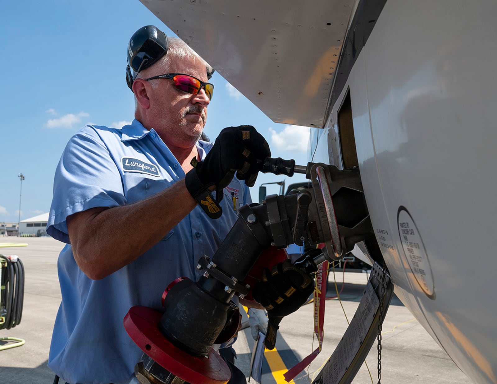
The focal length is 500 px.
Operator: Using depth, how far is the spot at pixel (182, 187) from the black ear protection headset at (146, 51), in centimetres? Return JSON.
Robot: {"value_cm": 43.8}
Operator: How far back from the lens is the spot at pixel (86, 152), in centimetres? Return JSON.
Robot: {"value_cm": 103.8}
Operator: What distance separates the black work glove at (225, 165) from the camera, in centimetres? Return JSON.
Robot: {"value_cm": 89.6}
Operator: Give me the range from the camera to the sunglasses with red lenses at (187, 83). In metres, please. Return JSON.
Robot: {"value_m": 1.208}
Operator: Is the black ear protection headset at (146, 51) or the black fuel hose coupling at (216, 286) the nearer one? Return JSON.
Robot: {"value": "black fuel hose coupling"}
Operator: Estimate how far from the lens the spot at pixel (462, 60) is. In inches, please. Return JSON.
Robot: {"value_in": 20.8}
